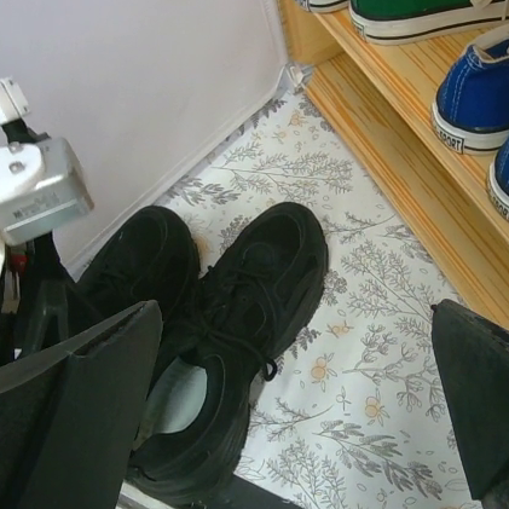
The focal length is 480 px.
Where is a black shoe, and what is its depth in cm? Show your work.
Pixel: (261, 293)
Edge pixels: (151, 494), (298, 204)
Size in the image = sqrt((298 - 151)**2 + (494 - 204)**2) = 325 px
Physical size ~ 27.2 cm
Distance from the camera = focal length * physical size / size in the image = 480 * 27.2 / 325 = 40.2 cm
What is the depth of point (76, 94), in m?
0.392
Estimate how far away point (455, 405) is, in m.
0.126
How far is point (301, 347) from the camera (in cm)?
44.6
